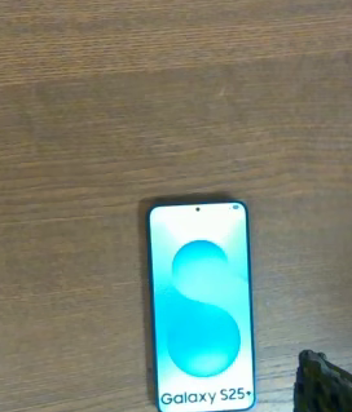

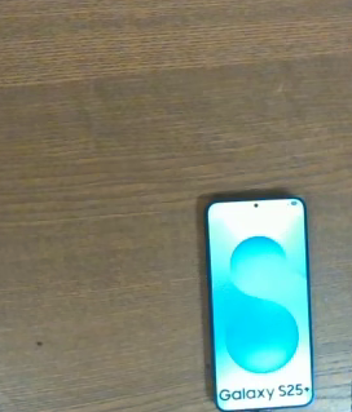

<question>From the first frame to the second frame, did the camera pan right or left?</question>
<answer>Left</answer>
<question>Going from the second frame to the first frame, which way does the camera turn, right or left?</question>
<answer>Right</answer>
